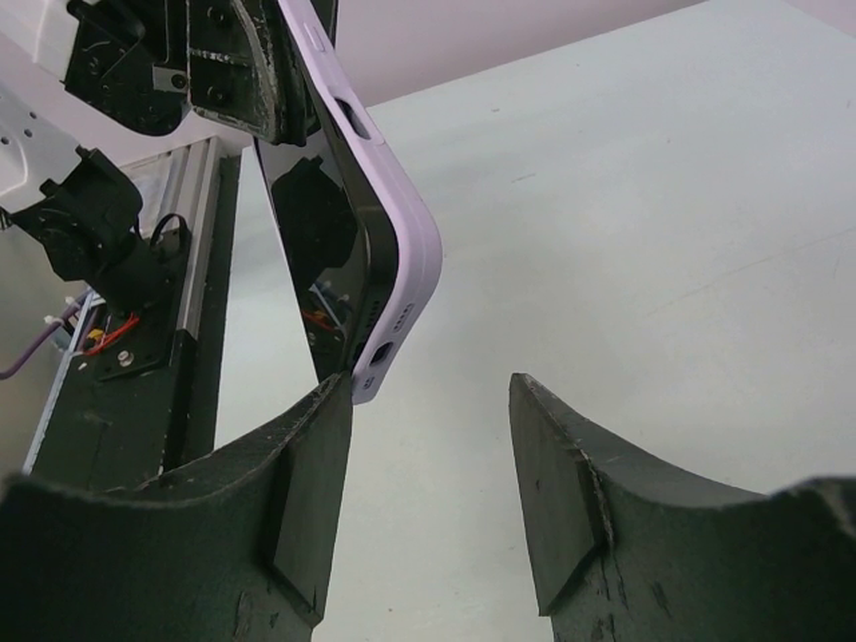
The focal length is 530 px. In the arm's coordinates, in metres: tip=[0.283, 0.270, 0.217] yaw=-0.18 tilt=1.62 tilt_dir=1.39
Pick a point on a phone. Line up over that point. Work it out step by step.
Phone: at (357, 228)
Going straight down, the gripper lands at: (429, 383)
Offset right in the picture ≈ -0.008 m
Offset up in the picture ≈ 0.013 m
Picture right, in the arm's axes = (cos(yaw), sin(yaw)) = (cos(-0.18), sin(-0.18)) = (0.984, -0.179)
Picture up, in the arm's axes = (-sin(yaw), cos(yaw)) = (0.179, 0.984)
Move = offset right · picture right + offset up · picture up = -0.008 · (0.984, -0.179) + 0.013 · (0.179, 0.984) = (-0.006, 0.014) m
Target = tip + move = (0.283, 0.270) + (-0.006, 0.014) = (0.277, 0.284) m
Distance to move = √((-0.006)² + 0.014²) = 0.015 m
Lined up to begin with (within 0.02 m)? 0.015 < 0.02, so yes
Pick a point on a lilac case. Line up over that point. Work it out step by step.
Lilac case: at (420, 250)
Going straight down, the gripper lands at: (429, 383)
Offset right in the picture ≈ 0.007 m
Offset up in the picture ≈ 0.002 m
Picture right, in the arm's axes = (cos(yaw), sin(yaw)) = (cos(-0.18), sin(-0.18)) = (0.984, -0.179)
Picture up, in the arm's axes = (-sin(yaw), cos(yaw)) = (0.179, 0.984)
Move = offset right · picture right + offset up · picture up = 0.007 · (0.984, -0.179) + 0.002 · (0.179, 0.984) = (0.007, 0.001) m
Target = tip + move = (0.283, 0.270) + (0.007, 0.001) = (0.290, 0.271) m
Distance to move = √(0.007² + 0.001²) = 0.007 m
Lined up to begin with (within 0.02 m)? 0.007 < 0.02, so yes
